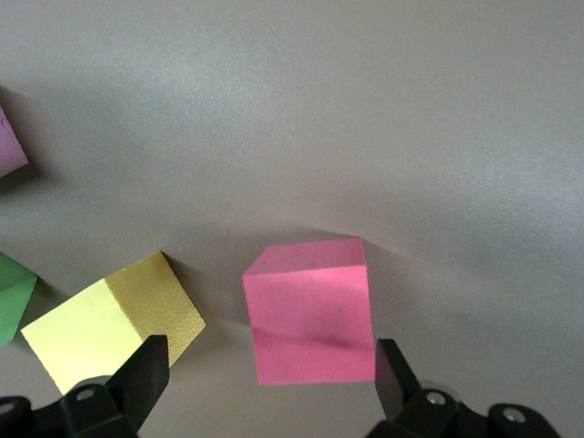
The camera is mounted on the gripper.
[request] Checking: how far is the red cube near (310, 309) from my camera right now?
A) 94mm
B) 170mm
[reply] B
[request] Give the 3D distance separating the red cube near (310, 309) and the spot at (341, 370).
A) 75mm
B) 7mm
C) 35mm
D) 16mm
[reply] C
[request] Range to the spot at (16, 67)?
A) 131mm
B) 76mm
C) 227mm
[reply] C
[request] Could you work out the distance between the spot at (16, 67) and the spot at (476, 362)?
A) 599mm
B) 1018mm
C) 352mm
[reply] C
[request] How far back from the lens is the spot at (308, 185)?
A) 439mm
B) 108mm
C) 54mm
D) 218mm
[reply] D
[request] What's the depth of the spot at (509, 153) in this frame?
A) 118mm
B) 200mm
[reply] B
